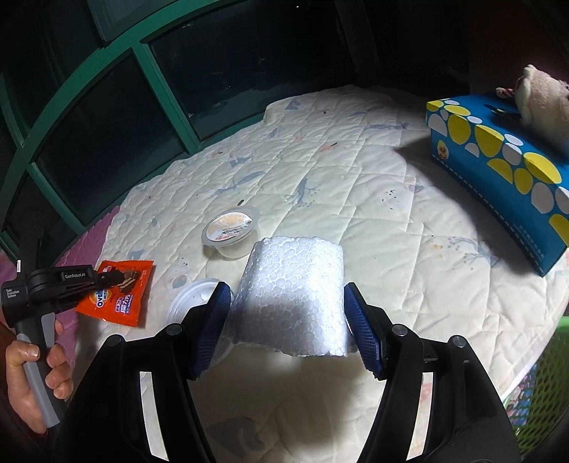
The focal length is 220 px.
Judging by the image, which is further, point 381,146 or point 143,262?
point 381,146

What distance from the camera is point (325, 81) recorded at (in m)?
0.576

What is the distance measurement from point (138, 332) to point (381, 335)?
285 mm

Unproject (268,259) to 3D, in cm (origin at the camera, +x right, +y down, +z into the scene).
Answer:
(-1.0, 1.6, 11.8)

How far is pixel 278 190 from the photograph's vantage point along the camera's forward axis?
0.308 metres

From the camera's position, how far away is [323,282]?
107 millimetres

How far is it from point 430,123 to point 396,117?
0.186 metres

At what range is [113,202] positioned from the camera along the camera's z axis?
61.3 centimetres

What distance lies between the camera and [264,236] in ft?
0.834

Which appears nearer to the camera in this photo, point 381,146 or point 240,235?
point 240,235

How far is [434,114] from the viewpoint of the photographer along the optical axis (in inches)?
7.30

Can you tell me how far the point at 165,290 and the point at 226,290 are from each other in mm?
194

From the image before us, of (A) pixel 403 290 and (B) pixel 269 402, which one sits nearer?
(B) pixel 269 402

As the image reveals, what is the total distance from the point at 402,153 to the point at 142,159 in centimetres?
71.3

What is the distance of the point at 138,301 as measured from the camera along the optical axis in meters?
0.208

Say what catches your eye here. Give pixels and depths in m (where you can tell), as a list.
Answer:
- green mesh basket [541,410]
- plush toy [541,96]
- clear lidded plastic cup [231,228]
- white round lid [192,299]: 0.216 m

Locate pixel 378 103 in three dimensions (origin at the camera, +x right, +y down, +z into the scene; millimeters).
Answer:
(217, -297, 421)

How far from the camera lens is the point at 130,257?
332mm
